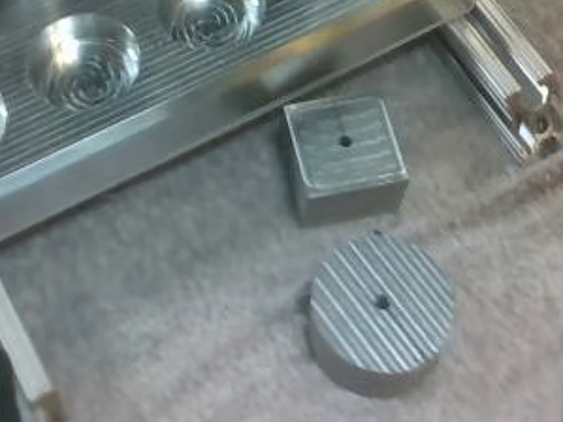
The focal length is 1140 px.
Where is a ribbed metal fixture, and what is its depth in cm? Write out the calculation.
Pixel: (381, 323)
Edges: (352, 390), (405, 241)
Apparent span = sqrt((405 - 352)^2 + (390 - 241)^2) = 158 px
True span ≈ 5.4 cm
Distance from the camera = focal length * true span / apparent span = 1140 * 5.4 / 158 = 39.0 cm
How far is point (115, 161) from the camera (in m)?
0.41
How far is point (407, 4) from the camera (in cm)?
43.7
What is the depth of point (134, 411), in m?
0.40
